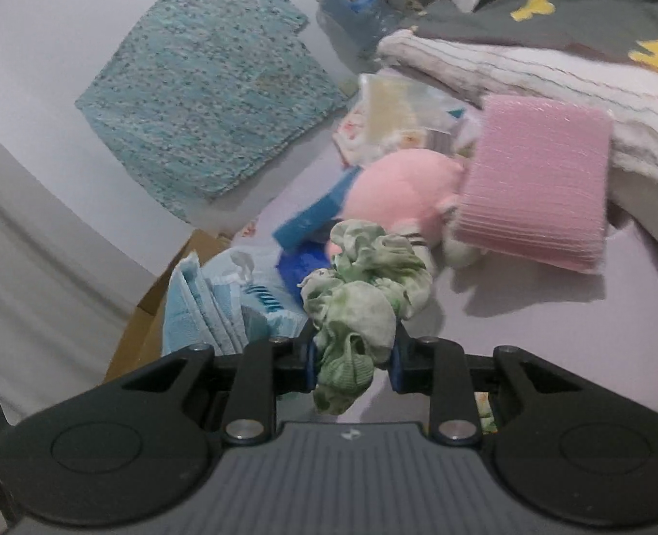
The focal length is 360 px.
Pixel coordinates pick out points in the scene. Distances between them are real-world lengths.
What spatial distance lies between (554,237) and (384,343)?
3.68 inches

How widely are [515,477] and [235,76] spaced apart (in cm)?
203.2

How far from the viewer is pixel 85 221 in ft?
5.010

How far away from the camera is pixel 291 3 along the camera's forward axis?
4.905ft

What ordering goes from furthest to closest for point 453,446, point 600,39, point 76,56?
point 76,56
point 600,39
point 453,446

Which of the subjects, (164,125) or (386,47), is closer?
(386,47)

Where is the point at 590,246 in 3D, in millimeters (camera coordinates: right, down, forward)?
(114, -7, 128)

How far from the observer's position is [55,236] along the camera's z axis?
145.8cm

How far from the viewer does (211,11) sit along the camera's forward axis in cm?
148.0

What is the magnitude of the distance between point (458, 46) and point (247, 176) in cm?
180.6

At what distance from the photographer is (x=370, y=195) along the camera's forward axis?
245 millimetres

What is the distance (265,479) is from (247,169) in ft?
6.837

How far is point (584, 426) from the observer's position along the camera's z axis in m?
0.049

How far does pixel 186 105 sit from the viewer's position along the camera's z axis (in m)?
1.754

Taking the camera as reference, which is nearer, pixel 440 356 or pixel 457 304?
pixel 440 356

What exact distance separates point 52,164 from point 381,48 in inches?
72.77

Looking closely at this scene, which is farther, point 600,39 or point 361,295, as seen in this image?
point 600,39

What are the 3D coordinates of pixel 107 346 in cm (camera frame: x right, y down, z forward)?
(-111.0, 41.8, 153.4)

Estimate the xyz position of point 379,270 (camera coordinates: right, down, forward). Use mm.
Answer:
(19, 1, 137)

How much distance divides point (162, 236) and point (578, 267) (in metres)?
2.130

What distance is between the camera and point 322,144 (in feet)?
6.451

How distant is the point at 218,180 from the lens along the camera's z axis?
2.010 metres

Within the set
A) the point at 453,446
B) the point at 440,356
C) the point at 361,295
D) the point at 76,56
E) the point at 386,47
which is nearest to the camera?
the point at 453,446
